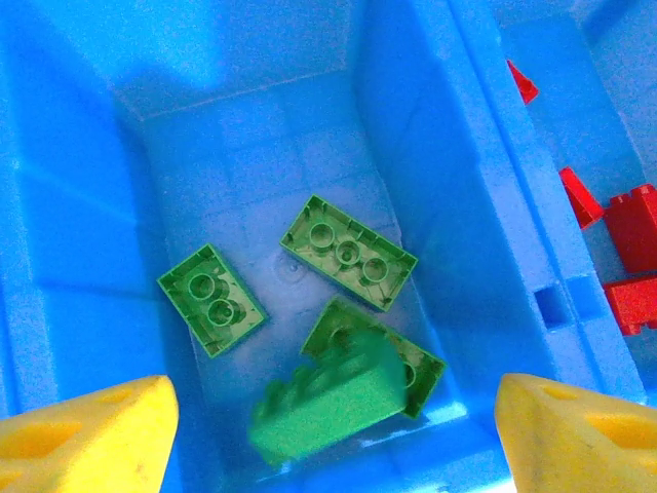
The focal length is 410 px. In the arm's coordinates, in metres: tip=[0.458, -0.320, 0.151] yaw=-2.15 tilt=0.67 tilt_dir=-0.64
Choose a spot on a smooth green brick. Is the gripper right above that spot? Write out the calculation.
Smooth green brick: at (343, 320)
Spot straight below the gripper: (325, 366)
Offset right in the picture: about 0.009 m
Offset up in the picture: about 0.021 m
Picture right, in the arm's axes = (cos(yaw), sin(yaw)) = (cos(-2.15), sin(-2.15)) = (-0.547, -0.837)
Picture up, in the arm's axes = (-sin(yaw), cos(yaw)) = (0.837, -0.547)
Move = offset right * picture right + offset up * picture up = 0.009 * (-0.547, -0.837) + 0.021 * (0.837, -0.547) = (0.013, -0.019) m
New position = tip + move = (0.458, -0.320) + (0.013, -0.019) = (0.471, -0.339) m
Length of the move = sqrt(0.013^2 + (-0.019)^2) = 0.023 m
Lined up (within 0.02 m)? 0.023 >= 0.02, so no
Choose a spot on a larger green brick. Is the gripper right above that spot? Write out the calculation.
Larger green brick: at (341, 247)
Spot straight below the gripper: (325, 366)
Offset right in the picture: about 0.008 m
Offset up in the picture: about 0.057 m
Picture right, in the arm's axes = (cos(yaw), sin(yaw)) = (cos(-2.15), sin(-2.15)) = (-0.547, -0.837)
Picture up, in the arm's axes = (-sin(yaw), cos(yaw)) = (0.837, -0.547)
Move = offset right * picture right + offset up * picture up = 0.008 * (-0.547, -0.837) + 0.057 * (0.837, -0.547) = (0.043, -0.038) m
New position = tip + move = (0.458, -0.320) + (0.043, -0.038) = (0.501, -0.358) m
Length of the move = sqrt(0.043^2 + (-0.038)^2) = 0.057 m
Lined up (within 0.02 m)? 0.057 >= 0.02, so no
